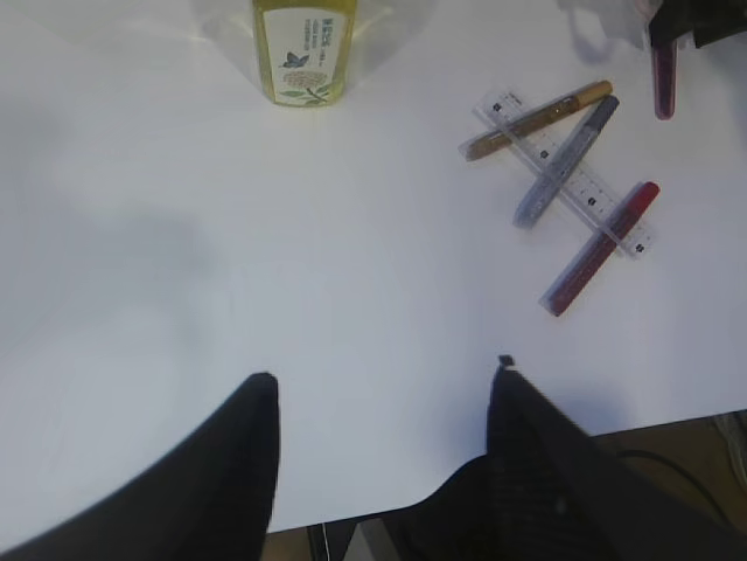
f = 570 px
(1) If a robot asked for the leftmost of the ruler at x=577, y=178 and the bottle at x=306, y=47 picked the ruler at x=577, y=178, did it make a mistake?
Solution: yes
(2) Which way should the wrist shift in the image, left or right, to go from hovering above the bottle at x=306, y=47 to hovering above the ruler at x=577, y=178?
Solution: right
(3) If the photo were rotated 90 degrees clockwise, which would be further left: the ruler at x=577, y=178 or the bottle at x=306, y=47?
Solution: the ruler
